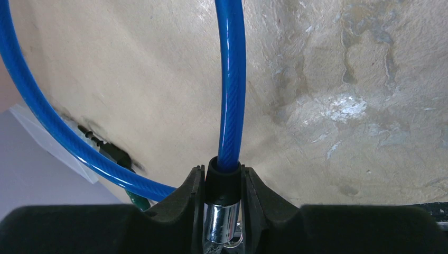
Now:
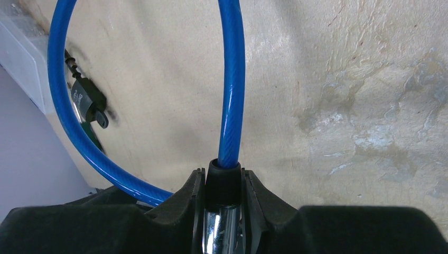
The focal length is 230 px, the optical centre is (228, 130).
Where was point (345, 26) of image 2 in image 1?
[256, 12]
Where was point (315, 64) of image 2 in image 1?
[253, 59]
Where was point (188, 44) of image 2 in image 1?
[154, 86]
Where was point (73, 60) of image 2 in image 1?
[91, 132]
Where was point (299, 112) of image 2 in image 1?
[266, 109]
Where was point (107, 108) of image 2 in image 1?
[132, 161]
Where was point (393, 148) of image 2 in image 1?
[371, 111]
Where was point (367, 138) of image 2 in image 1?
[340, 110]
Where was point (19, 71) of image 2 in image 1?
[64, 156]
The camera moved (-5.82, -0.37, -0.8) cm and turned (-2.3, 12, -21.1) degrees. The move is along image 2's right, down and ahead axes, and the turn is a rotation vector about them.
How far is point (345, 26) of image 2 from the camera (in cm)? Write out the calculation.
Same point in image 1: (256, 12)
Lens distortion: small
Without the rotation = (256, 12) rotated by (2.3, -12, 21.1) degrees = (251, 12)
Shift in x = 251 - 345 = -94 px
Pixels from centre = 251 - 228 = 23 px
Depth = (focal length · move right - pixels from centre · move ahead) / shift = (230 · (-5.82) - 23 · (-0.8)) / (-94) = (-1338.6 - (-18.4)) / (-94) = -1320.2 / (-94) = 14.0 cm
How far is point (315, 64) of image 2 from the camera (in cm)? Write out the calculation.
Same point in image 1: (253, 59)
Lens distortion: small
Without the rotation = (253, 59) rotated by (2.3, -12, 21.1) degrees = (231, 55)
Shift in x = 231 - 315 = -84 px
Pixels from centre = 231 - 228 = 3 px
Depth = (focal length · move right - pixels from centre · move ahead) / shift = (230 · (-5.82) - 3 · (-0.8)) / (-84) = (-1338.6 - (-2.4)) / (-84) = -1336.2 / (-84) = 15.9 cm
